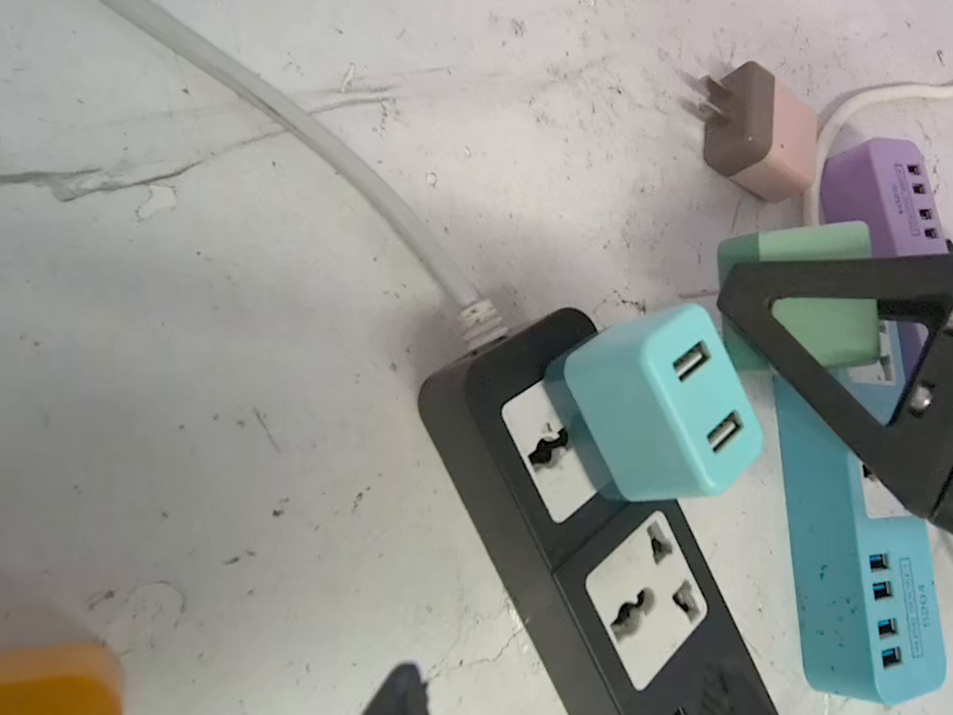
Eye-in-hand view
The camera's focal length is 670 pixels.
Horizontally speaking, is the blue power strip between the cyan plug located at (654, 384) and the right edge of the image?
yes

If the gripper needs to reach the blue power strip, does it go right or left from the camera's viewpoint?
right

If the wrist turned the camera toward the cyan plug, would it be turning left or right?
right

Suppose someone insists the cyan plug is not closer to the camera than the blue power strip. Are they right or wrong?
wrong

